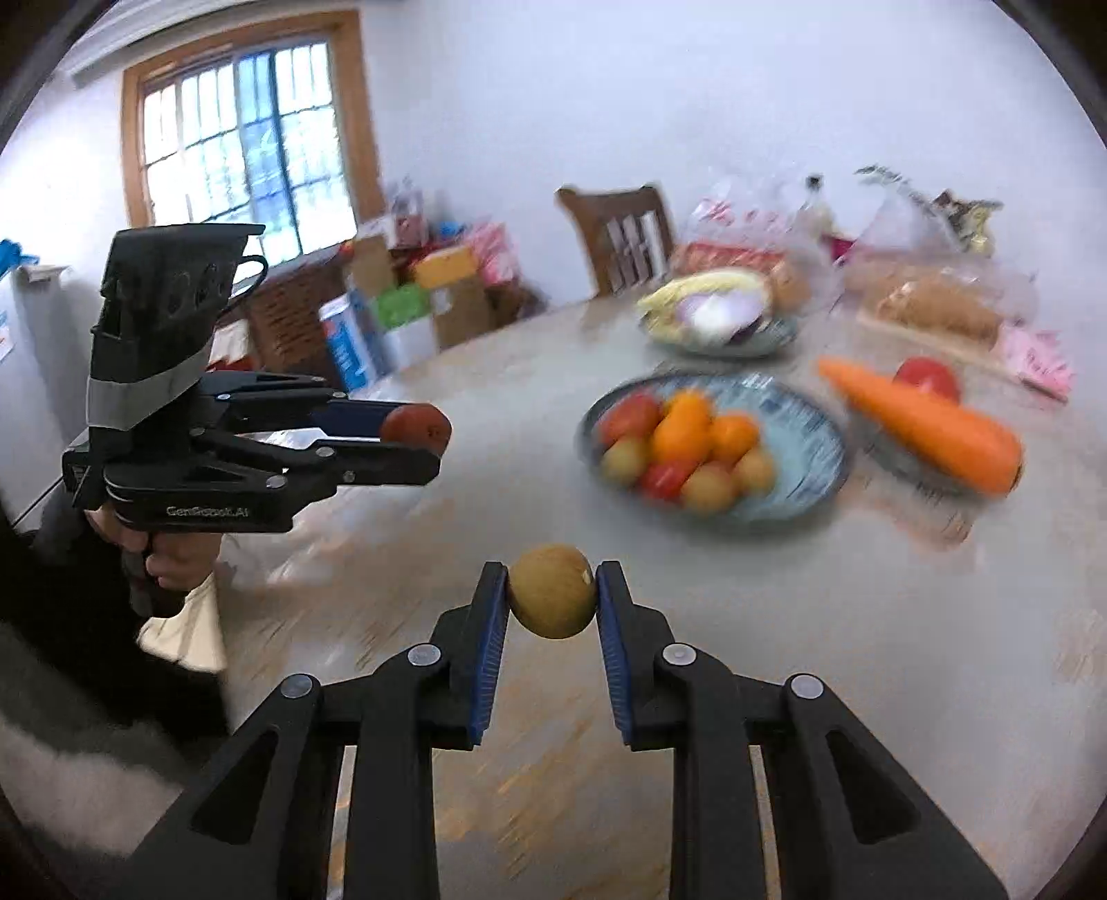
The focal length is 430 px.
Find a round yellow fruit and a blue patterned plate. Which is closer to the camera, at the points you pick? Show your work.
Round yellow fruit: pixel (551, 582), depth ≈ 11.0 cm
Blue patterned plate: pixel (809, 448), depth ≈ 23.9 cm
Comparison: 11.0 < 23.9
Closer: round yellow fruit
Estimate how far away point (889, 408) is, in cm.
21.2
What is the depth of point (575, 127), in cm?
119.0
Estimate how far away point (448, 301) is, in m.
1.709
